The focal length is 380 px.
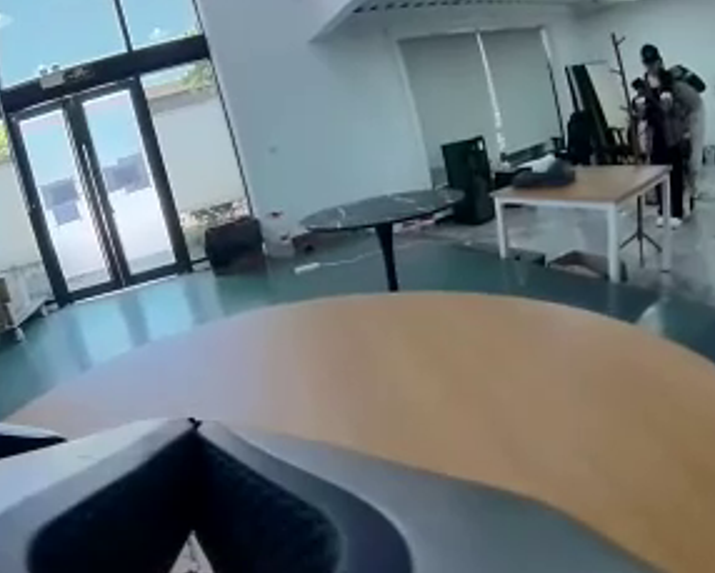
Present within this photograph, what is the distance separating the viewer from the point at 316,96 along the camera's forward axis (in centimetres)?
386.9

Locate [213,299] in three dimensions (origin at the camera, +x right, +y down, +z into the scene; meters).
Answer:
(-1.183, 0.124, 3.036)

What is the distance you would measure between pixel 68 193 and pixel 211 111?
1.83 meters

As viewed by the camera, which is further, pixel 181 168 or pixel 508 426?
pixel 181 168

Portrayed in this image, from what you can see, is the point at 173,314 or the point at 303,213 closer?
the point at 173,314

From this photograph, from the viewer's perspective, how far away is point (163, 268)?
373.5 centimetres

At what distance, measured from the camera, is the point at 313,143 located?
397.2 centimetres

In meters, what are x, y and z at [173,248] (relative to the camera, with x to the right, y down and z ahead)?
(-1.947, -0.389, 3.731)

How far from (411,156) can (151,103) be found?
306.5cm

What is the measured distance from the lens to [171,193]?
3.59m

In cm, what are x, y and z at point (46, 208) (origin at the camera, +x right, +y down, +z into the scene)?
(-319.3, -78.7, 297.6)

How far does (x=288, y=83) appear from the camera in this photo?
3698 millimetres

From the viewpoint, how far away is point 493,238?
12.254 ft

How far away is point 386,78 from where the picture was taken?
421.6 cm

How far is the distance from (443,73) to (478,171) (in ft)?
4.50

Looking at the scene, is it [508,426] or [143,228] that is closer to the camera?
[508,426]

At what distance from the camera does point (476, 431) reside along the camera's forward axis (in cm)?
38.9

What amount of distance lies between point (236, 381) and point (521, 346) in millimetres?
380

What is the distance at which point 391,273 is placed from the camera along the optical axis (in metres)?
1.94

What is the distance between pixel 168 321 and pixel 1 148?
2770 mm

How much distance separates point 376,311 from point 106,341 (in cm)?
263.4
